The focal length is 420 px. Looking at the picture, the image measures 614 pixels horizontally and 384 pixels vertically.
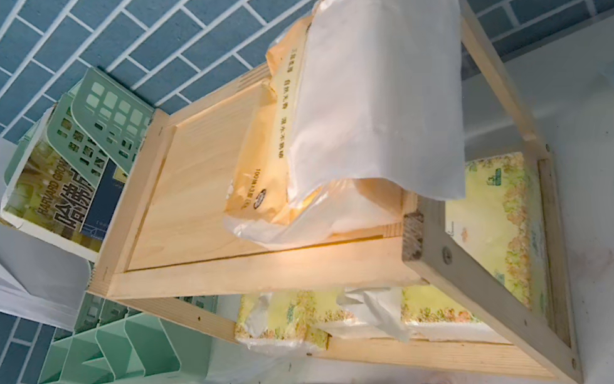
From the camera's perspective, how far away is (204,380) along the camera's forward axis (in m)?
0.562

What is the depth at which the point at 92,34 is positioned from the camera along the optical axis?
51.1cm

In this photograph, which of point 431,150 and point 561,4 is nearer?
point 431,150

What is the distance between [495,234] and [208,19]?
0.368 metres

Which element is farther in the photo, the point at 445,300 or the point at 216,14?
the point at 216,14

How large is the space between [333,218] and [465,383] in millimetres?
248

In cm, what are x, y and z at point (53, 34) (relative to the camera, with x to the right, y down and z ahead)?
(-33.0, -19.1, 51.5)

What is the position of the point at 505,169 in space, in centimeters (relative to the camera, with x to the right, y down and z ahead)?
(15.2, -1.7, 33.8)

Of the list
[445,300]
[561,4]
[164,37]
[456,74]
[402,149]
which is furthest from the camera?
[164,37]

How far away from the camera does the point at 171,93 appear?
59.4 cm

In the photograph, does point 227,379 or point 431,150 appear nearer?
point 431,150

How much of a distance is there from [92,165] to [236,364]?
334 millimetres

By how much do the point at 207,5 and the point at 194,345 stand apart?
0.401 meters

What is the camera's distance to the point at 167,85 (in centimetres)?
58.1

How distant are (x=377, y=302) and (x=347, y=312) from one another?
0.030 meters

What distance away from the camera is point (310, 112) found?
19.6 cm

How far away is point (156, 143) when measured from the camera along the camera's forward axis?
16.35 inches

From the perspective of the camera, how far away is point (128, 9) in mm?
474

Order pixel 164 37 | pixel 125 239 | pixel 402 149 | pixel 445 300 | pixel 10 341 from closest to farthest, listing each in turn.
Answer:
1. pixel 402 149
2. pixel 445 300
3. pixel 125 239
4. pixel 164 37
5. pixel 10 341

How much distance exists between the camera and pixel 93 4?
47.3 cm

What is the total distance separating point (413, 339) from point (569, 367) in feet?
0.367

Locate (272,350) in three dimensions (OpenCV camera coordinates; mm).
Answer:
(-38, 153, 452)

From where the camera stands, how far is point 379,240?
0.654 ft
